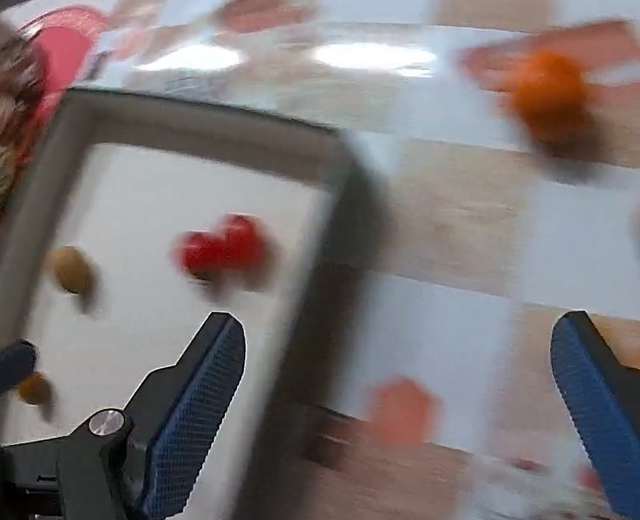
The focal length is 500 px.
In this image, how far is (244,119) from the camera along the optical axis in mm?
222

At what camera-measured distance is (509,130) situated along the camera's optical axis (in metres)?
0.20

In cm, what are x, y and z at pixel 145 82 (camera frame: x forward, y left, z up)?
(29.7, 11.6, 11.0)

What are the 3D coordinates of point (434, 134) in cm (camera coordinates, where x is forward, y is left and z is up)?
(21.4, -5.0, 5.6)

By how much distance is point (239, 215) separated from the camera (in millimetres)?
221

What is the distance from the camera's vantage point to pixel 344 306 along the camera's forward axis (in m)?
0.21

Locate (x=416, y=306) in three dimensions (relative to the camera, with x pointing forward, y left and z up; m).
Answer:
(0.201, -0.039, -0.019)

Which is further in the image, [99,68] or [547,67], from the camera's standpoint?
[99,68]

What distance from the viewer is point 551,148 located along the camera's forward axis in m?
0.19

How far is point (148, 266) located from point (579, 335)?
214 mm

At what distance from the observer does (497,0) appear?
21.6 centimetres

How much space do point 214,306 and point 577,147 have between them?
179 mm

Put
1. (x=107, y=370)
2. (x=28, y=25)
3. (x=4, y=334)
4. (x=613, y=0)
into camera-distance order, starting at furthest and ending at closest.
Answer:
(x=28, y=25) → (x=4, y=334) → (x=107, y=370) → (x=613, y=0)

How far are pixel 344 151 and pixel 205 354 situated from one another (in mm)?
112

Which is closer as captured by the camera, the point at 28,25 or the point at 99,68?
the point at 99,68

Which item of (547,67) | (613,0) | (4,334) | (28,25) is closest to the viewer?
(547,67)

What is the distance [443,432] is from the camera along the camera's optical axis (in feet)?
0.61

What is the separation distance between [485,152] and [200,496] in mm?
206

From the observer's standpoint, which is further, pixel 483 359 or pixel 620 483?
pixel 483 359

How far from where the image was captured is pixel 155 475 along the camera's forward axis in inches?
3.00

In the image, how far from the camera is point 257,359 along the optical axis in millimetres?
221

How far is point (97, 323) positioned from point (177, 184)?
0.297ft

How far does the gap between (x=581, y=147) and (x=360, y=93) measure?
0.353 ft
